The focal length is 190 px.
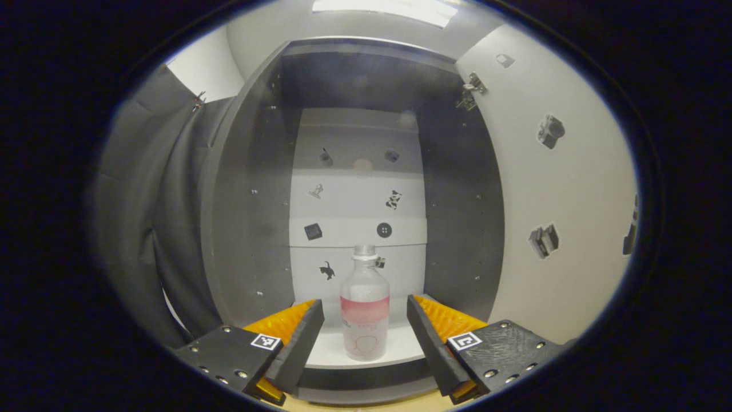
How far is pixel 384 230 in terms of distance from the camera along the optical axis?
462 mm

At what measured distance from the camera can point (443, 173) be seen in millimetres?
393

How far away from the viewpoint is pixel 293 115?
0.396 m

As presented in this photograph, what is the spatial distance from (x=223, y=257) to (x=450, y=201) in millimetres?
413

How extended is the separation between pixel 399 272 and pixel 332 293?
0.614 feet

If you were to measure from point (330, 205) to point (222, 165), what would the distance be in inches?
12.45

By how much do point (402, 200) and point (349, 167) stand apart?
0.571 feet

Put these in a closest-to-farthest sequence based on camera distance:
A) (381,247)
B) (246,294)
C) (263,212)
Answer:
1. (246,294)
2. (263,212)
3. (381,247)

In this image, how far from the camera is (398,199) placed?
0.481 meters

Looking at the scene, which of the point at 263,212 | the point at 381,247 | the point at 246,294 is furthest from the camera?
the point at 381,247

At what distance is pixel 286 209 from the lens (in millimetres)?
411

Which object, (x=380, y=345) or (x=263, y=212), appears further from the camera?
(x=263, y=212)

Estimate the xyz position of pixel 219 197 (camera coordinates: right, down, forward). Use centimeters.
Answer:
(-15.1, -1.3, 14.8)

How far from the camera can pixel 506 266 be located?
0.199 metres

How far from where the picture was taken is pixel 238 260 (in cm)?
17.8

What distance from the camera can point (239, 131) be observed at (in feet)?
0.549

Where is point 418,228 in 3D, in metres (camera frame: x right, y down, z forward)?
(0.147, 0.062, 0.476)

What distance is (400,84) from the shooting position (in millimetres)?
362

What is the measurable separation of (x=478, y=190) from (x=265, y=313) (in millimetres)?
431

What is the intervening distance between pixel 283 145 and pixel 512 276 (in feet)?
1.678

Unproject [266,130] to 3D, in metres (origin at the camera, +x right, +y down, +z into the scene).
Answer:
(-0.163, -0.146, 0.248)

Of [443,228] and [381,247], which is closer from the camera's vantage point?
[443,228]

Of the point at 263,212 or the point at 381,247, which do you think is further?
the point at 381,247
